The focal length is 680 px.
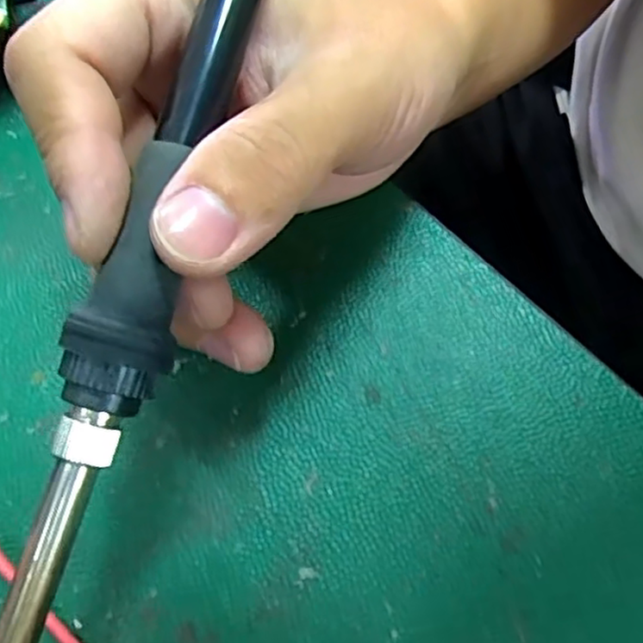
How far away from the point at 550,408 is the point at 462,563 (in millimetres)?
46

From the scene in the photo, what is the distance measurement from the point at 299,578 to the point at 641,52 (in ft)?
1.021

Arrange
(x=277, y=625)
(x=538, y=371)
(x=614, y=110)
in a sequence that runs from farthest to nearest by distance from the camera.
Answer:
(x=614, y=110) → (x=538, y=371) → (x=277, y=625)

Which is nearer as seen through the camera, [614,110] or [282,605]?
[282,605]

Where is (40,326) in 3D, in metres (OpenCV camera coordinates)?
(-0.084, 0.001, 0.205)

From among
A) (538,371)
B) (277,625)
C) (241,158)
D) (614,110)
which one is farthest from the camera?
(614,110)

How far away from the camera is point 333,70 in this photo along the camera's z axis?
0.137 meters

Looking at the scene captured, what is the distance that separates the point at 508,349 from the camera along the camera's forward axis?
0.637ft

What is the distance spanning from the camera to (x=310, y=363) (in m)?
0.194

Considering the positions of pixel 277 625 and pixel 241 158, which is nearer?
pixel 241 158

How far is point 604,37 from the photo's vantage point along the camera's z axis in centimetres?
36.0

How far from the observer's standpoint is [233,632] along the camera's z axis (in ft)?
0.561

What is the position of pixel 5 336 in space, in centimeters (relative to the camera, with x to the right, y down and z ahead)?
(-9.4, 0.4, 20.3)

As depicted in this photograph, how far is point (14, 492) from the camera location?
187 millimetres

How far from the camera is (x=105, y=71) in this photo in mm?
134

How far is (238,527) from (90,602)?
3.8 cm

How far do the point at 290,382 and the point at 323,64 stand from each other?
0.089 metres

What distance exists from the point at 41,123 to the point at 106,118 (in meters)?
0.012

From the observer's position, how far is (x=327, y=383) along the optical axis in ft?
0.633

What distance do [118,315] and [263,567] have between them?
3.15 inches

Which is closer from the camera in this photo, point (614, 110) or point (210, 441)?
point (210, 441)

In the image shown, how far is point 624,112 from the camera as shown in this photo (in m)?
0.340

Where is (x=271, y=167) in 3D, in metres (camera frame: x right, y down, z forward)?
(-0.010, -0.029, 0.126)
